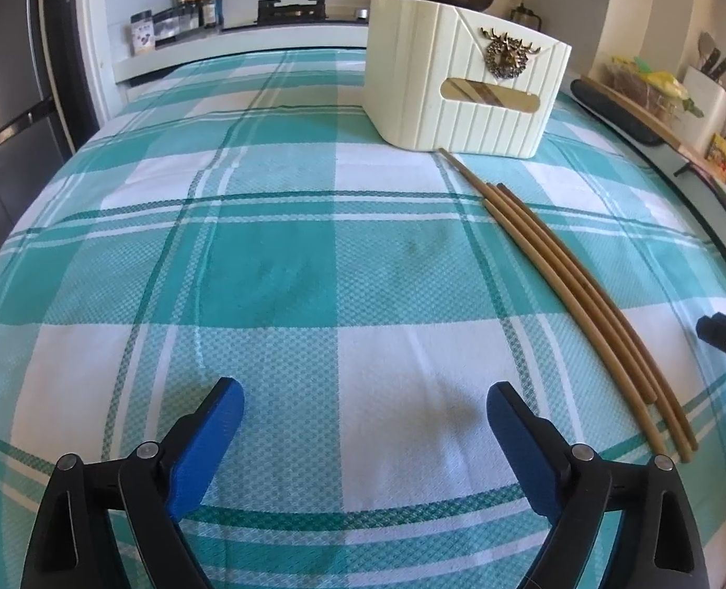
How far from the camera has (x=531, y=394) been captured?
0.399 feet

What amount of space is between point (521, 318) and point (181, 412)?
15.9 cm

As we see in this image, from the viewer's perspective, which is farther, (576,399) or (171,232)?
(171,232)

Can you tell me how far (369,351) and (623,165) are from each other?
1.543 ft

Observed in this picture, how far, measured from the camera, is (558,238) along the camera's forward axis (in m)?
0.186

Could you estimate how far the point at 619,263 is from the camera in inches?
7.32

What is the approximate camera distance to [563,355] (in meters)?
0.134

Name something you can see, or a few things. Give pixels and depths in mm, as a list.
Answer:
- teal checked tablecloth (283,243): 167 mm
- cream ribbed holder box (466,87): 201 mm

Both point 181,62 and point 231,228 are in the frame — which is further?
point 181,62

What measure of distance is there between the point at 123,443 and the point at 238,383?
60 mm

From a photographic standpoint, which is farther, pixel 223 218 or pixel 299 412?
pixel 223 218

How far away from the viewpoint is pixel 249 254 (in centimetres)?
16.1

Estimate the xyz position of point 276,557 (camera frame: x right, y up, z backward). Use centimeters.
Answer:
(-2.9, -8.8, -7.9)

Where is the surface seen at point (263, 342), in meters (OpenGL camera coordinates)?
(-0.042, -0.020, -0.131)

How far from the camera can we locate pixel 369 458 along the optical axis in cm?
10.5

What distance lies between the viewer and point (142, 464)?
0.060 meters

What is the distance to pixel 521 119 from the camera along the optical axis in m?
0.227

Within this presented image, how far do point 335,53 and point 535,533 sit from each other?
0.694m
